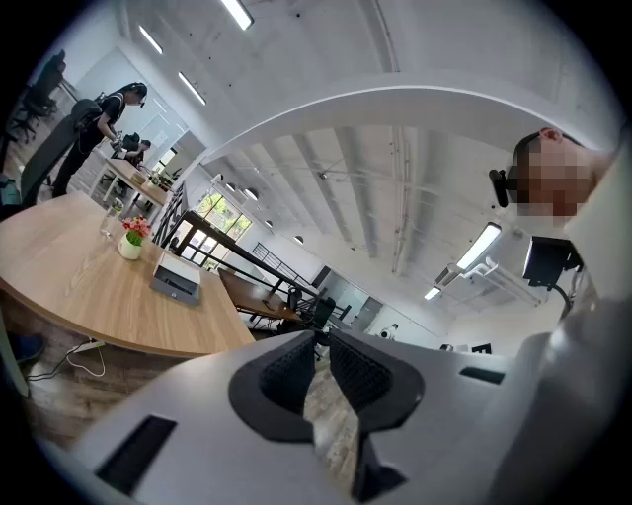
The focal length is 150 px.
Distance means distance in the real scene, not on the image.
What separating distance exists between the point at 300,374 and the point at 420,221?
3.488m

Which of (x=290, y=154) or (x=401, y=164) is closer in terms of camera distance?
(x=401, y=164)

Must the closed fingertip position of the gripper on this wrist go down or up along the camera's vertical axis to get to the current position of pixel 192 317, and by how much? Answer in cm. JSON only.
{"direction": "down", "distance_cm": 22.6}

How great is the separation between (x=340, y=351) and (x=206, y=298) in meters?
0.946

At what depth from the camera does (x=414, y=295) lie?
4.841m

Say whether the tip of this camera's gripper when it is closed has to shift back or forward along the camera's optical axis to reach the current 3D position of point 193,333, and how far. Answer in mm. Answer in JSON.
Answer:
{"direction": "forward", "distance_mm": 334}

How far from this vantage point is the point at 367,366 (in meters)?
0.067

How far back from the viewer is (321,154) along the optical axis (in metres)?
3.251

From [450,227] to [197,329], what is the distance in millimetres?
3532

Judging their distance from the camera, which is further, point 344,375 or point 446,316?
point 446,316

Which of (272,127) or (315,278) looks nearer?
(272,127)

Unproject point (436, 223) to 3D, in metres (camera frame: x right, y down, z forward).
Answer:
(2.306, -0.600, 2.423)

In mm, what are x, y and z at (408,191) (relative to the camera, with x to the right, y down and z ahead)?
(1553, -1077, 2235)

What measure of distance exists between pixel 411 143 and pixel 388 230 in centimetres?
259.2

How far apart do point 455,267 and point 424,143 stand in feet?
6.796

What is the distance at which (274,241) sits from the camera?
275.51 inches

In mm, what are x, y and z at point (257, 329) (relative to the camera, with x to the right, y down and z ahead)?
(-917, 1148, 2025)

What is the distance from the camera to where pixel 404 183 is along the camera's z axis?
2.093m

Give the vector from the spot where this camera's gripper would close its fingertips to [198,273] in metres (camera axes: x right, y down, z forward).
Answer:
(-0.718, 0.063, 0.640)

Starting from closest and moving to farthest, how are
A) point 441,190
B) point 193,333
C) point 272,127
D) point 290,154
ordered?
point 193,333, point 272,127, point 441,190, point 290,154

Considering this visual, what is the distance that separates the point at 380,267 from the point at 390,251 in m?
1.254

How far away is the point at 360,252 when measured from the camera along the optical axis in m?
6.219

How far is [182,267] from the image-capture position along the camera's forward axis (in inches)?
25.90

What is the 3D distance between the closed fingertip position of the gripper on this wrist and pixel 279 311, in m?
1.589

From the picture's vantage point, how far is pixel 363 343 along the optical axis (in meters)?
0.082

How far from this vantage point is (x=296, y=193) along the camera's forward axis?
200.56 inches

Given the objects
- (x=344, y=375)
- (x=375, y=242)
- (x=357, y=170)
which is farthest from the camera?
(x=375, y=242)
